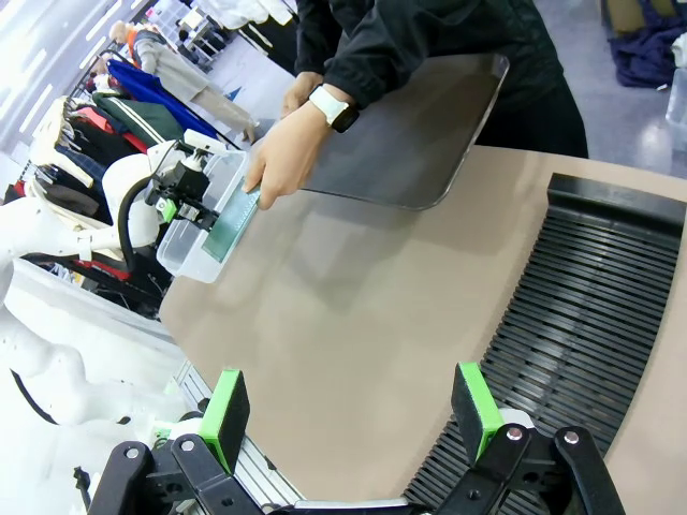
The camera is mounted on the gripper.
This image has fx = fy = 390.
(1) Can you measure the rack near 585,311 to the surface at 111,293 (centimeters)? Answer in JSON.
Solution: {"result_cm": 273.7}
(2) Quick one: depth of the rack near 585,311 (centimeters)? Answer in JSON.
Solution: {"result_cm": 36.1}
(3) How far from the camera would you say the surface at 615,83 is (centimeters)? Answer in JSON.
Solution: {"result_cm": 141.0}
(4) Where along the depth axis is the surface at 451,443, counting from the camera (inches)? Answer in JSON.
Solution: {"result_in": 15.4}
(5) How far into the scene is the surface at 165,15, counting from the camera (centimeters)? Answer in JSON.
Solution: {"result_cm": 395.5}
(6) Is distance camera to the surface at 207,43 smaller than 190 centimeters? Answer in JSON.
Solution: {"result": false}
